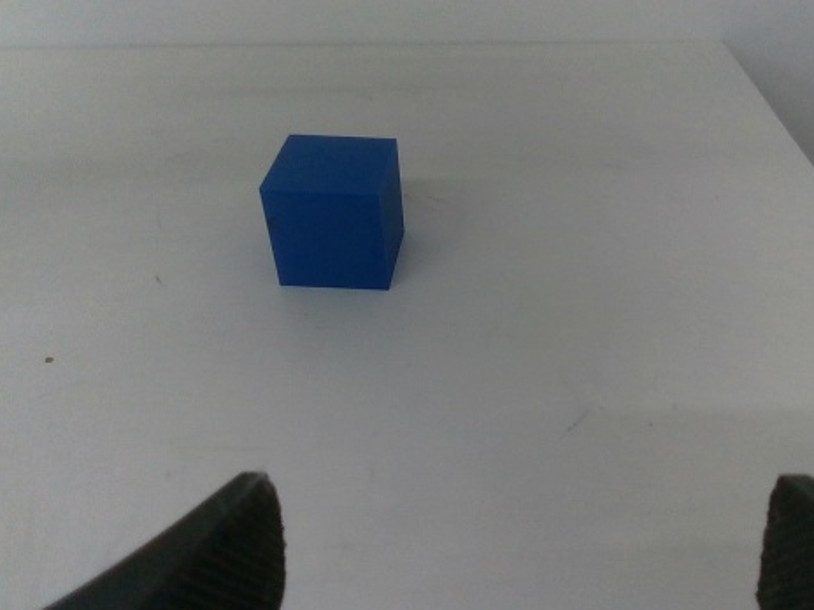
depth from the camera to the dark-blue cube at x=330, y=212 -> Around 34cm.
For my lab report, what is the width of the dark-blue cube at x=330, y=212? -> Looks like 7cm.
